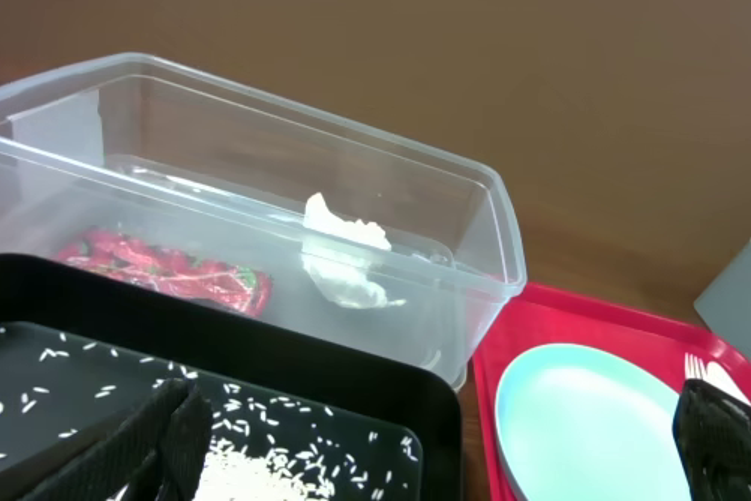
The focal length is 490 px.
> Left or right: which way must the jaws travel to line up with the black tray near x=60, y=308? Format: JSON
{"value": "left"}
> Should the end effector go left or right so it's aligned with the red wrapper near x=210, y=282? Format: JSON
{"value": "left"}
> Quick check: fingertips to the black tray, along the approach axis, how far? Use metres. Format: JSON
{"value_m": 0.151}
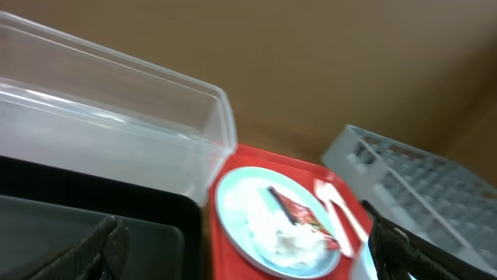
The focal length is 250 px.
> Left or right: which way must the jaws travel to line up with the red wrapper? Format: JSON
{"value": "right"}
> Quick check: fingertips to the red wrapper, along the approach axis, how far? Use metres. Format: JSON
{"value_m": 0.217}
